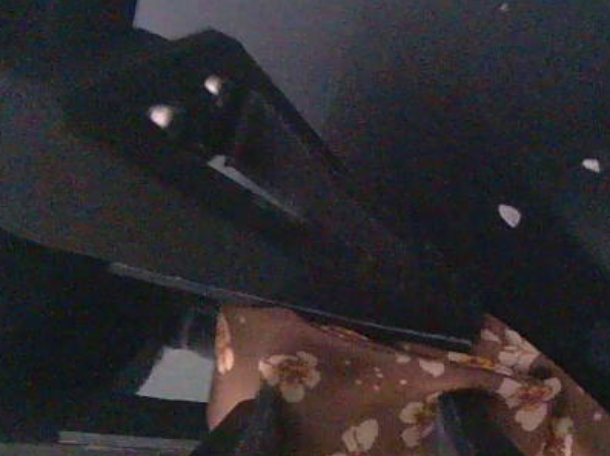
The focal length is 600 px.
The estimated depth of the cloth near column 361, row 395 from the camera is 9.4 centimetres.
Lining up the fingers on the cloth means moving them 0.1 centimetres right and 0.6 centimetres up.
